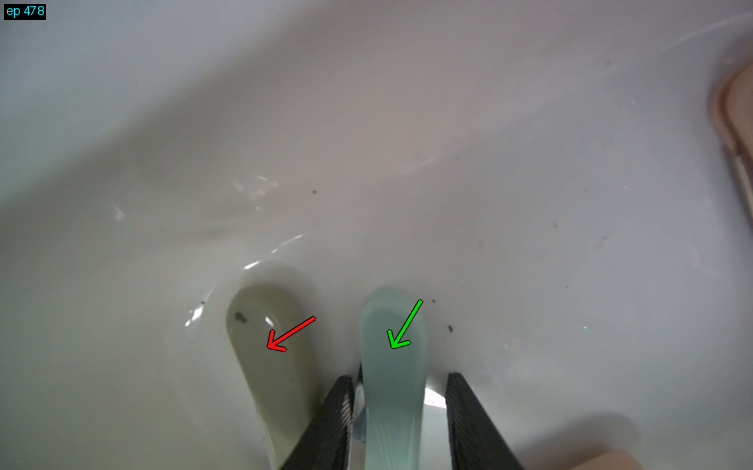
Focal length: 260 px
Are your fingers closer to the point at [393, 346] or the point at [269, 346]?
The point at [393, 346]
